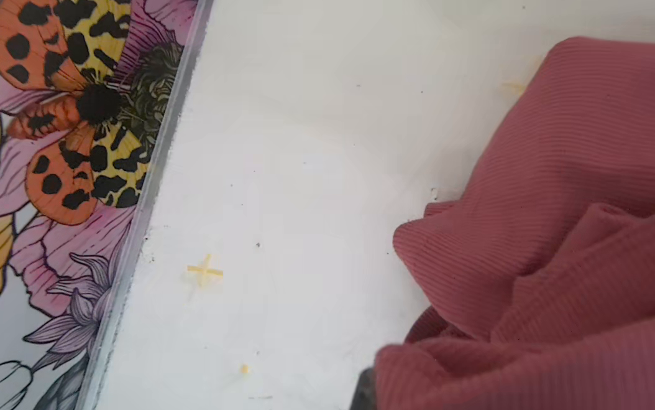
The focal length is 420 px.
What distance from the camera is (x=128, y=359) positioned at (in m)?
0.268

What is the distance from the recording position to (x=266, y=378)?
0.753 ft

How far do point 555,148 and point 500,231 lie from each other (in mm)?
33

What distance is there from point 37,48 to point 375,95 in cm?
19.1

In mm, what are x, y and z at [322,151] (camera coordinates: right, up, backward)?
(-2, 28, -228)

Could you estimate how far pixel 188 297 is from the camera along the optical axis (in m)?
0.255

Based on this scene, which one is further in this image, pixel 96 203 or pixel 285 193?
pixel 96 203

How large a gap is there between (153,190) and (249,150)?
0.120 m

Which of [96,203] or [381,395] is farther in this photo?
[96,203]

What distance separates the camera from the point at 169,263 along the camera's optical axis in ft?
0.862

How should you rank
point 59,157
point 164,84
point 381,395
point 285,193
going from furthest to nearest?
point 164,84
point 59,157
point 285,193
point 381,395

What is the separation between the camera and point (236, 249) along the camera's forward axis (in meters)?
0.245

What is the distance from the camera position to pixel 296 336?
8.83 inches

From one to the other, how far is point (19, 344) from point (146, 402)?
9.7 cm

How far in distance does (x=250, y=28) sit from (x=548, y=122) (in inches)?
7.37

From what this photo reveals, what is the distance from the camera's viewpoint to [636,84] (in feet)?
0.393

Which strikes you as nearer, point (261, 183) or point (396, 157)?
point (396, 157)

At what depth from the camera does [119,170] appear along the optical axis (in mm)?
320

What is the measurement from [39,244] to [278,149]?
16.1 centimetres

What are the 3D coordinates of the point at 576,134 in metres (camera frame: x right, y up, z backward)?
(0.084, 0.022, -0.128)

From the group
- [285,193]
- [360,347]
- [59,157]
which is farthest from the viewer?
[59,157]

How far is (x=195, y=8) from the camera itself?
1.098 feet

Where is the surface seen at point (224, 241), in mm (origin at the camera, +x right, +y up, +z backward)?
(-56, -17, -249)
